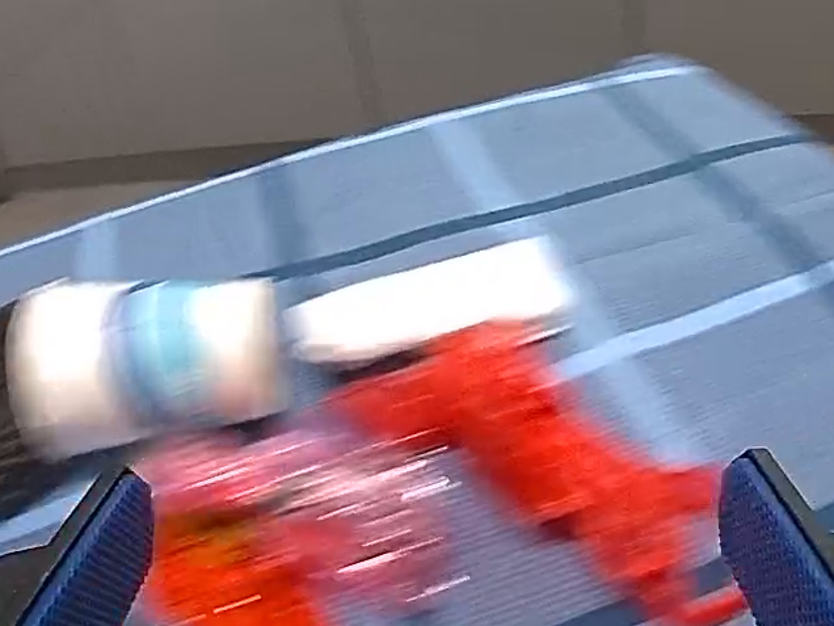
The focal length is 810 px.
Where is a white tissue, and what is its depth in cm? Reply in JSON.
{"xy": [438, 294], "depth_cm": 33.6}
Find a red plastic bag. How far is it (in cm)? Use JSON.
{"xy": [544, 454], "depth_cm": 25.1}
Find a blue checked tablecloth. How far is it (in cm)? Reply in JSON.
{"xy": [767, 255], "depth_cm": 35.0}
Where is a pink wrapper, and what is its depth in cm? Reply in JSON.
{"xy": [306, 492], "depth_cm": 25.1}
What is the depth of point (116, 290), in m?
0.295
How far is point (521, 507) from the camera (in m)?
0.256
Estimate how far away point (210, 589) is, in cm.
23.6
